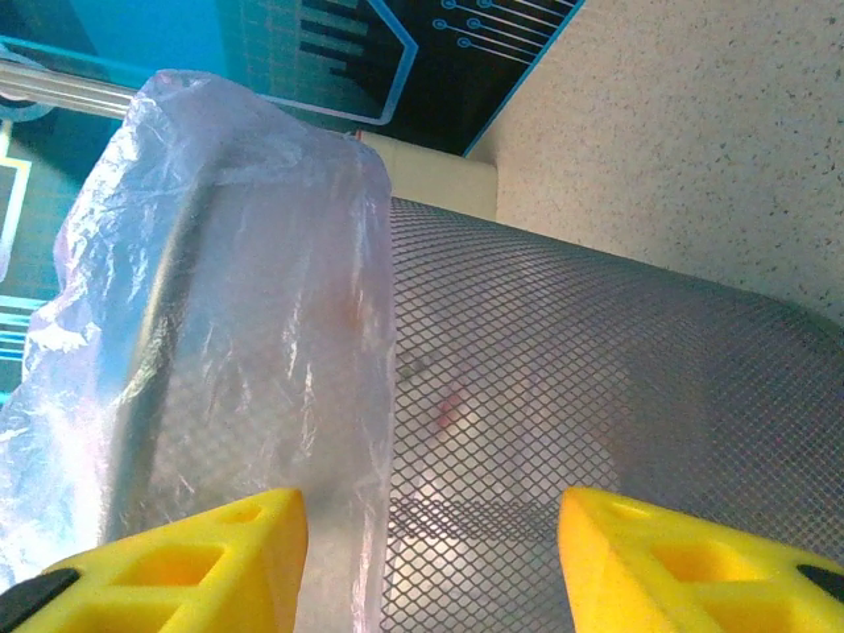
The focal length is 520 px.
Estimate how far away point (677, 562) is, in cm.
7.1
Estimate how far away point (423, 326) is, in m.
0.15
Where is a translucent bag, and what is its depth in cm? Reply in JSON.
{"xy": [209, 359], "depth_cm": 11.8}
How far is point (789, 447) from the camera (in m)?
0.18
